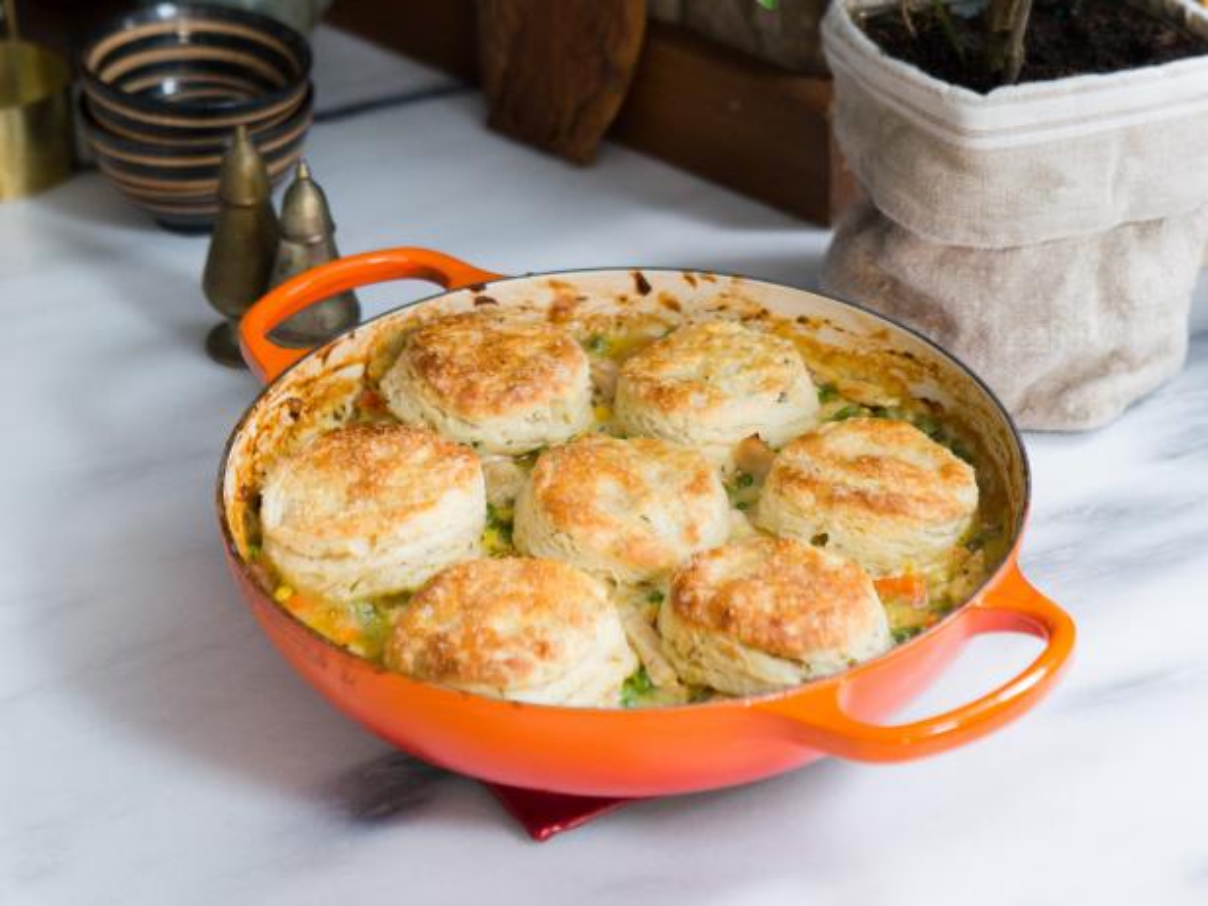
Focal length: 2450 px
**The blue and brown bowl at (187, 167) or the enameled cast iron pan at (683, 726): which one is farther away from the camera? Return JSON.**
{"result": "blue and brown bowl"}

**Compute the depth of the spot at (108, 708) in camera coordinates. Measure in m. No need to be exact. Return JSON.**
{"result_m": 0.94}

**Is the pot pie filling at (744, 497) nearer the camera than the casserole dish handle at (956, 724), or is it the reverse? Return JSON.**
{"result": "casserole dish handle"}

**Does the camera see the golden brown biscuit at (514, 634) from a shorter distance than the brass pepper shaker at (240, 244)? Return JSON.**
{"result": true}

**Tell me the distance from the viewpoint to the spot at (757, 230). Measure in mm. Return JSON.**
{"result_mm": 1262}

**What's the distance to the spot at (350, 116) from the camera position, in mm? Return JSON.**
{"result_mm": 1424}

